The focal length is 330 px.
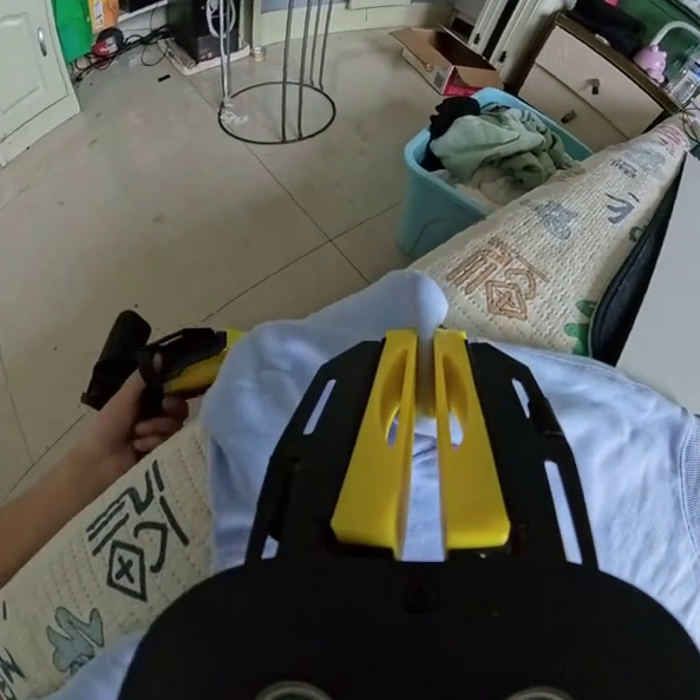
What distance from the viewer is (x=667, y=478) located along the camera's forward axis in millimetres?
158

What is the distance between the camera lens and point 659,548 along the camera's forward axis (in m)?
0.141

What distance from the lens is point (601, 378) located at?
180mm

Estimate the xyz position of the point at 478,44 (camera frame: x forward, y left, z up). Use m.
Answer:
(1.038, -0.506, 1.416)

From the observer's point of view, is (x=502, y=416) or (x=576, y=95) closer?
(x=502, y=416)

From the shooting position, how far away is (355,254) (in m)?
0.781

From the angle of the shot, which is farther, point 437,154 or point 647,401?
point 437,154

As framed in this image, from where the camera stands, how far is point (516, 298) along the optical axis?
226mm

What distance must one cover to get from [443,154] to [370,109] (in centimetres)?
66.5

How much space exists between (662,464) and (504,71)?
5.375 feet

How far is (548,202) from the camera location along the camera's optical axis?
290 millimetres

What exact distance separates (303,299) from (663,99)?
1.375 metres

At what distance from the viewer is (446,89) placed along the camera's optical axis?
106.0 cm

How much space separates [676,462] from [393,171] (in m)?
0.977

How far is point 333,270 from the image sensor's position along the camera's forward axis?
760mm

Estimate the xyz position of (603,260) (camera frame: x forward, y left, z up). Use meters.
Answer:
(0.249, -0.243, 0.088)

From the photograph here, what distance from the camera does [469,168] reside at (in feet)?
1.784

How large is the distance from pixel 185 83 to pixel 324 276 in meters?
1.124

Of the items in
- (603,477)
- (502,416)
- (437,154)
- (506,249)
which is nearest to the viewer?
(502,416)

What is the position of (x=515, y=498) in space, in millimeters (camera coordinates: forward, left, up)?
(59, -33, -32)

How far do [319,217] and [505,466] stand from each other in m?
0.838

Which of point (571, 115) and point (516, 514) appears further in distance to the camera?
point (571, 115)

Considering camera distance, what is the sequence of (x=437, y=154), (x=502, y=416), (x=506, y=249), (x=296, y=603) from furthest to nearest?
1. (x=437, y=154)
2. (x=506, y=249)
3. (x=502, y=416)
4. (x=296, y=603)
